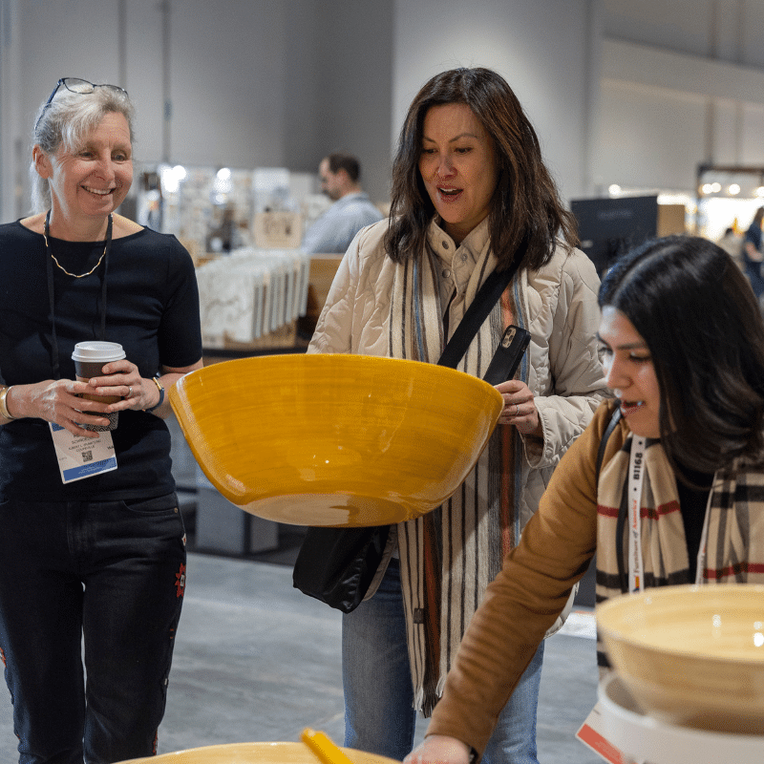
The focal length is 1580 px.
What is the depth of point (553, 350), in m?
2.502
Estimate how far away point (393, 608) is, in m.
2.497
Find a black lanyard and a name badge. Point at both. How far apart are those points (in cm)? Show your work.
Black lanyard: pixel (53, 294), depth ≈ 251.1 cm
Name badge: pixel (82, 454), depth ≈ 245.6 cm
Gap in the image plane ≈ 25.7 cm
Depth gap = 251.1 - 245.6 = 5.5 cm
Straight-line distance = sqrt(gap in the image plane^2 + depth gap^2) = sqrt(25.7^2 + 5.5^2) = 26.3 cm
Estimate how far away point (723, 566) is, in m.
1.963
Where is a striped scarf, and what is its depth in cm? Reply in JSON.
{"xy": [473, 503], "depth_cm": 244.6}
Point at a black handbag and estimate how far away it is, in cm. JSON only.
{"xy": [364, 548], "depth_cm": 241.3}
